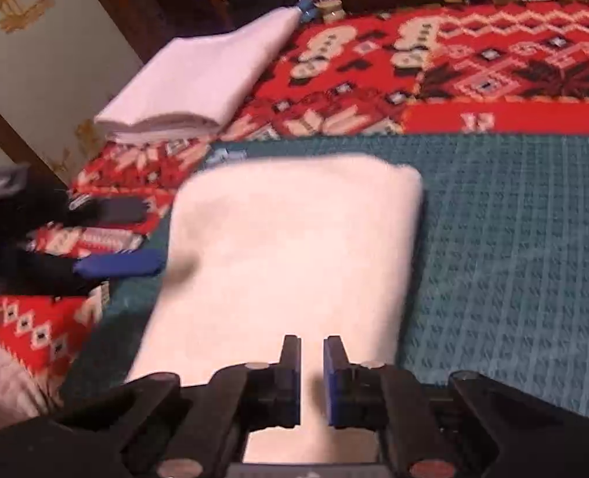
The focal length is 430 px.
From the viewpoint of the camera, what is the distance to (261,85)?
509 mm

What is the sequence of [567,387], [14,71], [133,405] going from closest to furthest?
[133,405], [567,387], [14,71]

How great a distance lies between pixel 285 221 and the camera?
0.257 meters

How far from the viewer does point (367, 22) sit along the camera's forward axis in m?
0.515

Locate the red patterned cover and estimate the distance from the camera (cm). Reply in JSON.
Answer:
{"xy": [556, 51], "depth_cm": 32.9}

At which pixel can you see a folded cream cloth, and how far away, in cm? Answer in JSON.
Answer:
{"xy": [289, 254], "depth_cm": 24.2}

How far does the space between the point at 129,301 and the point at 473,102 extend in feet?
1.120

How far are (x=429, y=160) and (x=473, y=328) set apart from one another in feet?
0.463

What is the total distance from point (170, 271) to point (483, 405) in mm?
231

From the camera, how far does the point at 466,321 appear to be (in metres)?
0.218

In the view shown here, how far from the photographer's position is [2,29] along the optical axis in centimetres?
121.7

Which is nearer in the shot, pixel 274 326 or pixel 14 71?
pixel 274 326

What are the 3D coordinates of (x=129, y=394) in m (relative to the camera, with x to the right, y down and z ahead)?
(-0.033, 0.030, 0.076)

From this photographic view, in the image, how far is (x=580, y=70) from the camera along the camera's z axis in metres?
0.299

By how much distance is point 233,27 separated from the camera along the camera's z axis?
2.094 metres

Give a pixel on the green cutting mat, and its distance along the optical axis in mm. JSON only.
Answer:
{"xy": [556, 265], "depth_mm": 211}

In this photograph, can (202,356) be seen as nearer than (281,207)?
Yes

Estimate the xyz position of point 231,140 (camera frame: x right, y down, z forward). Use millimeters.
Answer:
(-67, -104, 448)

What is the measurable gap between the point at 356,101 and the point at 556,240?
0.806 ft

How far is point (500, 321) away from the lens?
0.208 metres
